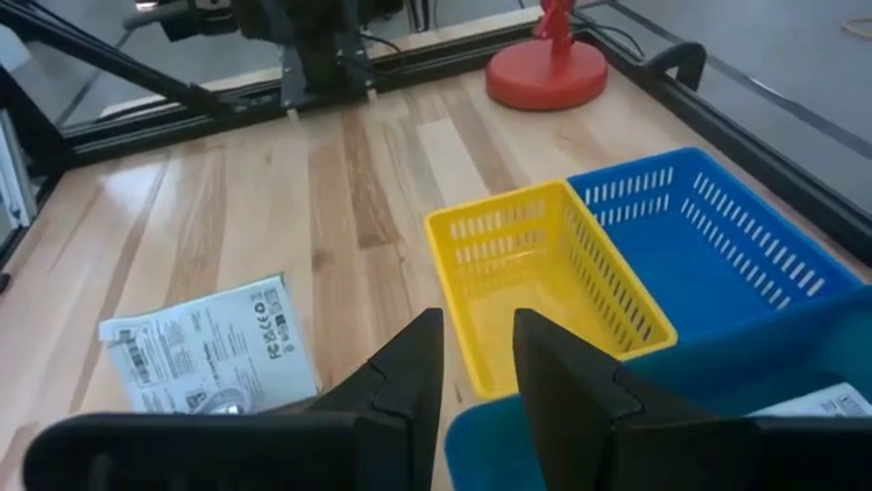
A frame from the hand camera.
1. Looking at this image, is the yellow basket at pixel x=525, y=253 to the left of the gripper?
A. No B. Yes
A.
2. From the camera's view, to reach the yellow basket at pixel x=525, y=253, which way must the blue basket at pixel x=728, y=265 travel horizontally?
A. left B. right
A.
